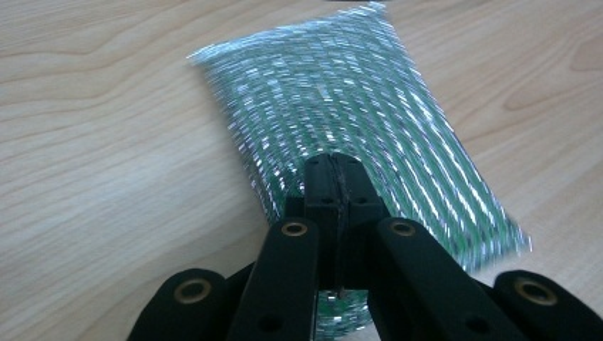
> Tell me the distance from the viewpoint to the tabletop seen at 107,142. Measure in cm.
12.7 centimetres
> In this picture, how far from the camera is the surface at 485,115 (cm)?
15.4 centimetres
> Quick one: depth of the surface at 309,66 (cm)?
14.4 centimetres
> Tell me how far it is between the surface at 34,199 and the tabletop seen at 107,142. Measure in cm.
3.2 centimetres
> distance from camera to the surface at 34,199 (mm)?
115 millimetres
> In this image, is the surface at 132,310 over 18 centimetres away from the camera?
Nope
